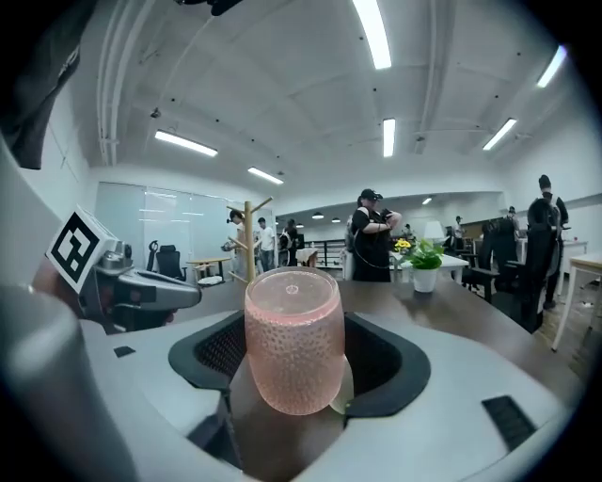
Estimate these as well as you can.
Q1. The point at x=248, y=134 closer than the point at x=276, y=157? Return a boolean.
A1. true

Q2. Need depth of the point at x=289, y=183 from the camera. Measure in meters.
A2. approximately 5.1 metres

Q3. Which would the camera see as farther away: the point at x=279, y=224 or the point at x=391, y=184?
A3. the point at x=279, y=224

